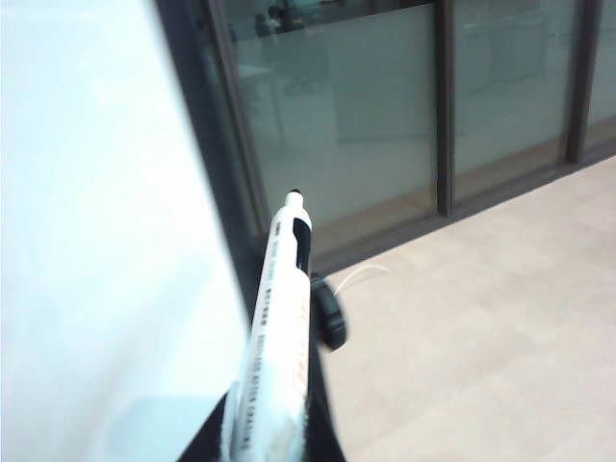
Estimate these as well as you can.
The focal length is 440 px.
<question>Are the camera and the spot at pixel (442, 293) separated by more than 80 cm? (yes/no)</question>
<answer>yes</answer>
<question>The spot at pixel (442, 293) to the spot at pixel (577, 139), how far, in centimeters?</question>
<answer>147.4</answer>
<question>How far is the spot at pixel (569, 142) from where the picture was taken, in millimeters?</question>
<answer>2702</answer>
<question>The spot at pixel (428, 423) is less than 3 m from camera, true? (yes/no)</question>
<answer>yes</answer>
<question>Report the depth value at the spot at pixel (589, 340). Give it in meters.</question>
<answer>1.667</answer>
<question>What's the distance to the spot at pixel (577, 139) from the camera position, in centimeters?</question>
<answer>266.9</answer>
